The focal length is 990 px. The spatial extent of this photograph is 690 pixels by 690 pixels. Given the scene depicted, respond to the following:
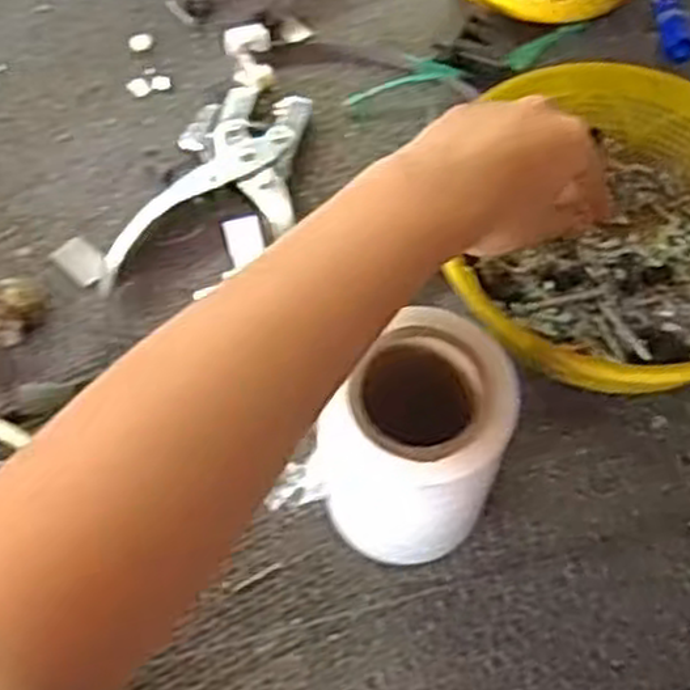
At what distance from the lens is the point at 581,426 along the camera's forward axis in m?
0.50

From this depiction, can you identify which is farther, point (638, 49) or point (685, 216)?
point (638, 49)

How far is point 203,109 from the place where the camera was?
23.24 inches

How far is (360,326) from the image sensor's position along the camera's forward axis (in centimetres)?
34.9

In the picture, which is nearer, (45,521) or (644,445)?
(45,521)

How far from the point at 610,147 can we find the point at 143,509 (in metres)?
0.39

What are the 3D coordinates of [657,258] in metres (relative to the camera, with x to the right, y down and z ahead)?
(0.171, -0.047, 0.526)

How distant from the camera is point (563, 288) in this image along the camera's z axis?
50.2 centimetres

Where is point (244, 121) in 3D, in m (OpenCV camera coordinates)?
(-0.059, -0.132, 0.583)

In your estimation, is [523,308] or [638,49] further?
[638,49]

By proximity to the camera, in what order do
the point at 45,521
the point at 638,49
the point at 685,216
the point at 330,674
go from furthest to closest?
1. the point at 638,49
2. the point at 685,216
3. the point at 330,674
4. the point at 45,521

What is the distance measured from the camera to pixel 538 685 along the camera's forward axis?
17.24 inches

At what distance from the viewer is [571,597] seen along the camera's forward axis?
0.46m

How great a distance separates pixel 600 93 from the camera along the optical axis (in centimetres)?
54.1

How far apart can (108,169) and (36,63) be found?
0.10m

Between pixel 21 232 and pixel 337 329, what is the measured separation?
0.938 ft

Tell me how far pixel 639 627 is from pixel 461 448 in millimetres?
139

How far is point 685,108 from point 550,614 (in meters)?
0.28

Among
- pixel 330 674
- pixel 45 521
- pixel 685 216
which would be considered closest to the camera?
pixel 45 521

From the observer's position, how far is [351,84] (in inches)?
24.39

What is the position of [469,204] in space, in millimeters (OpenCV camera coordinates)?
(49, -55, 385)

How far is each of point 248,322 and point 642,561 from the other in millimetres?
253

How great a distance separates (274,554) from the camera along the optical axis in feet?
1.55
